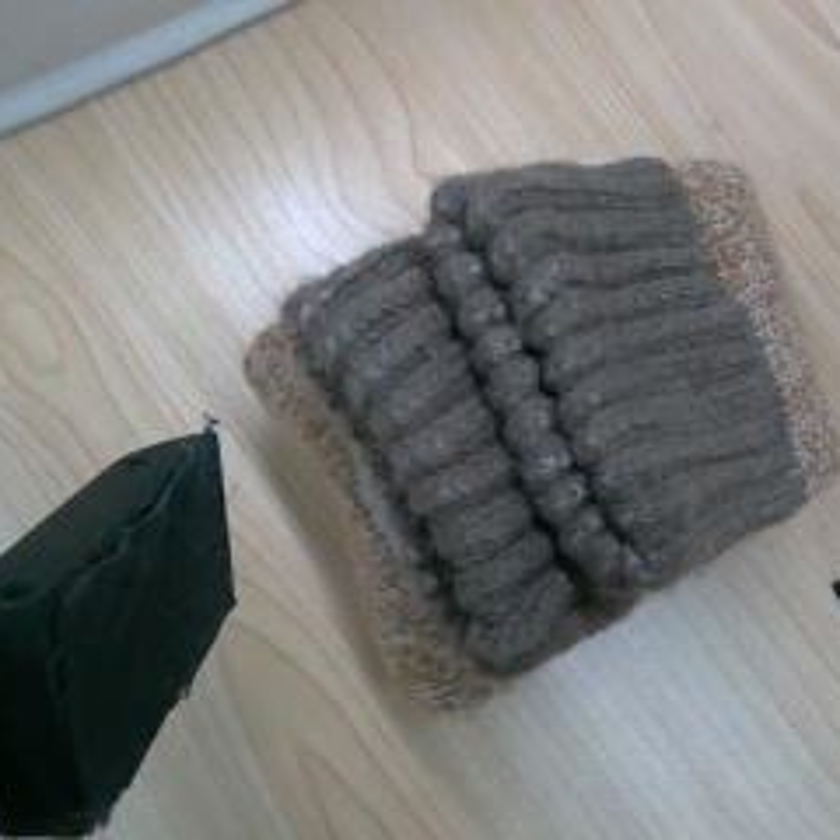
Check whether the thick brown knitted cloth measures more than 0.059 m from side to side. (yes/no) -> Yes
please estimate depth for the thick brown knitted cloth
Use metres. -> 0.136
